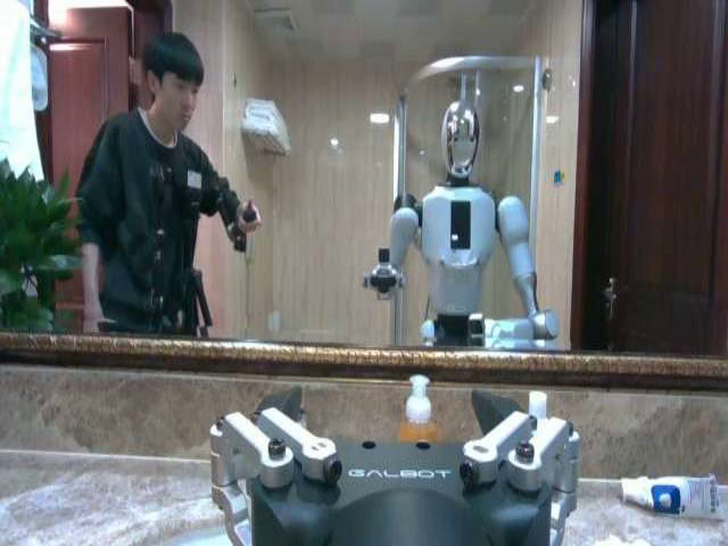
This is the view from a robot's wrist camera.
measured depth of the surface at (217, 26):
211 centimeters.
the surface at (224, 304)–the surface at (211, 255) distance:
23 centimeters.
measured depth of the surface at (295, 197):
307 centimeters.
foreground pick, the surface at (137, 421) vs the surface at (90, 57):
The surface at (137, 421).
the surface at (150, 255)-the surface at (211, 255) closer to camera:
The surface at (150, 255).
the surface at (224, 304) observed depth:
215 centimeters.
